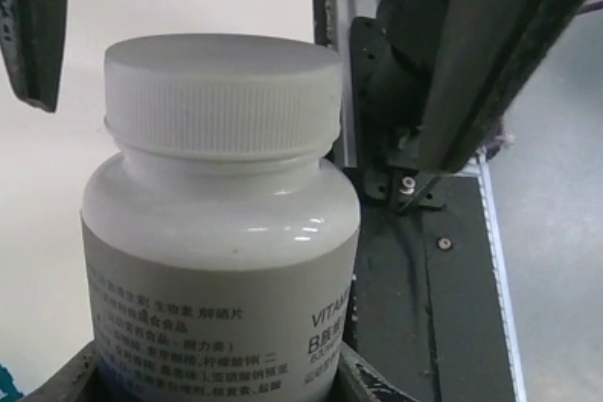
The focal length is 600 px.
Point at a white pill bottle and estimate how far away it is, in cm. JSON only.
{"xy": [221, 226], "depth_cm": 9.0}
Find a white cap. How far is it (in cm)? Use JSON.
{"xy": [201, 96], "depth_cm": 8.3}
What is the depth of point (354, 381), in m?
0.111
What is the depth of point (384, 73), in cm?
47.1
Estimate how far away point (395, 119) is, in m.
0.480
